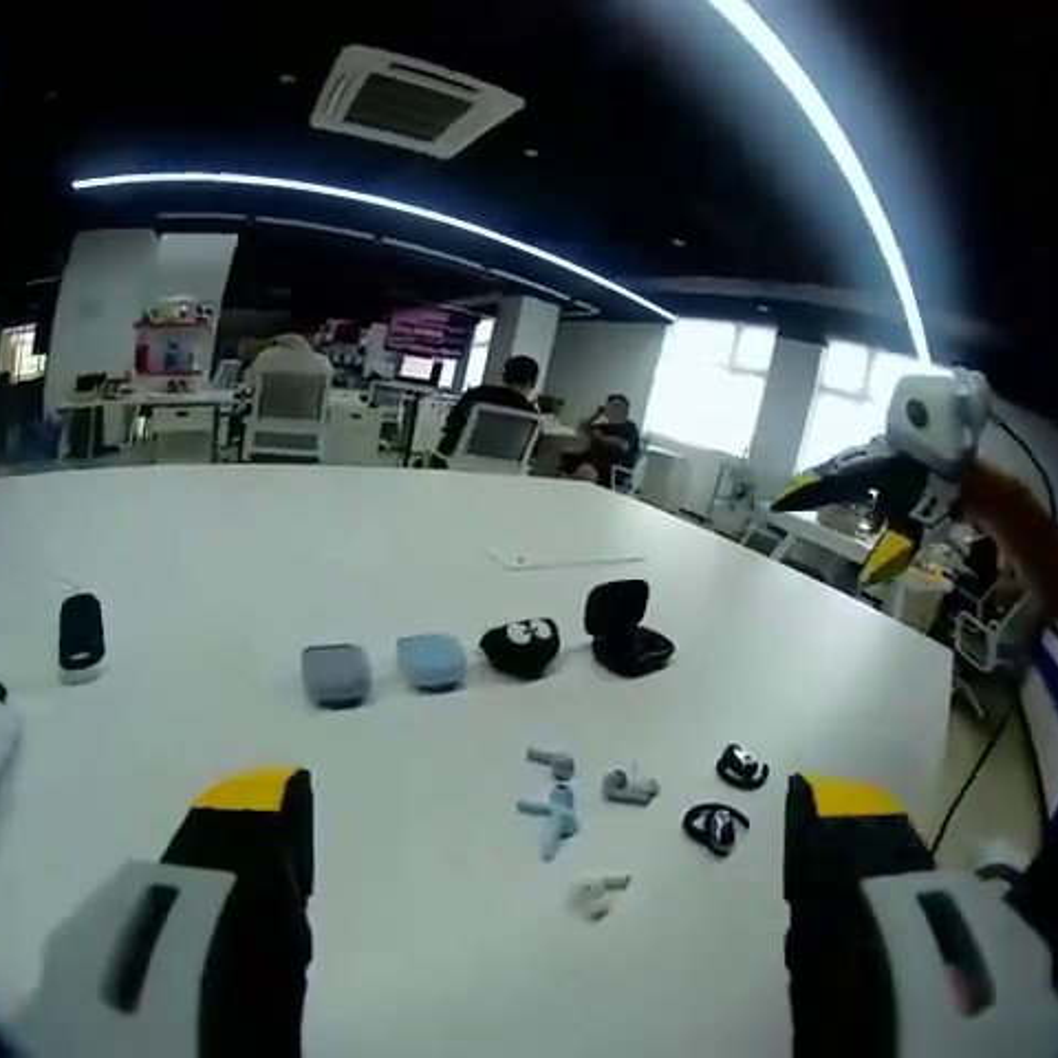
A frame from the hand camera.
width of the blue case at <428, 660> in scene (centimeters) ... 5.4
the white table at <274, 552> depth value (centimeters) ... 49.4
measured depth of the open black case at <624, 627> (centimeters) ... 46.7
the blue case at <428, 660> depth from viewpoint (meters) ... 0.338
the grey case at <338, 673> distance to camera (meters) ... 0.296
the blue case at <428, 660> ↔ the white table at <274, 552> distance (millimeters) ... 298
